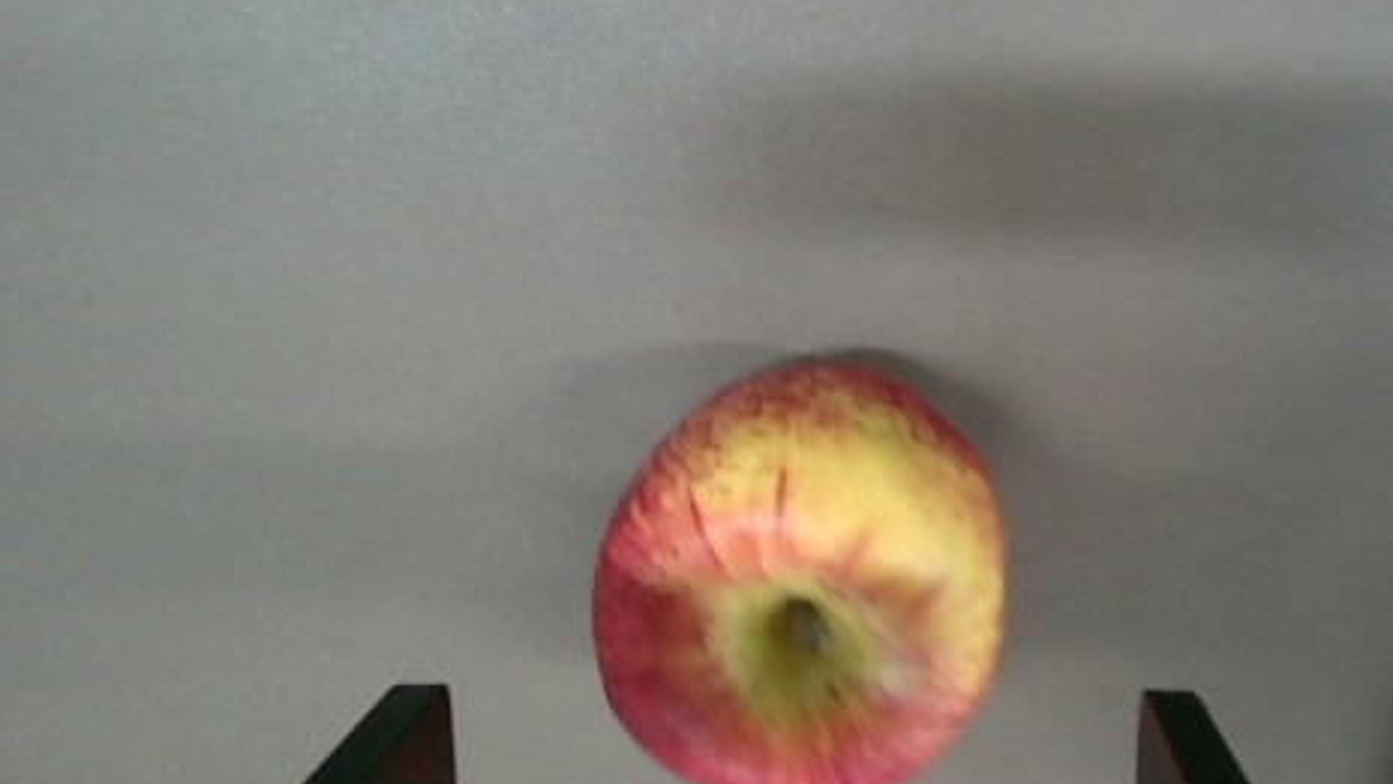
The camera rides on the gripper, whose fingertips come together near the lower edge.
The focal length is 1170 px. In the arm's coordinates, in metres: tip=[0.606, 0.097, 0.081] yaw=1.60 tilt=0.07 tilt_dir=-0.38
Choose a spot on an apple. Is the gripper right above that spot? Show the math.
Apple: at (800, 581)
Where the gripper would land: (809, 669)
Error right in the image ≈ -0.001 m
Error up in the image ≈ 0.017 m
Image right, in the arm's axes = (cos(yaw), sin(yaw)) = (cos(1.60), sin(1.60)) = (-0.029, 1.000)
Image up, in the arm's axes = (-sin(yaw), cos(yaw)) = (-1.000, -0.029)
Move = error right · image right + error up · image up = -0.001 · (-0.029, 1.000) + 0.017 · (-1.000, -0.029) = (-0.017, -0.001) m
Target = tip + move = (0.606, 0.097) + (-0.017, -0.001) = (0.589, 0.096) m
Length of the move = √((-0.017)² + (-0.001)²) = 0.017 m
Lined up (within 0.02 m)? 0.017 < 0.02, so yes
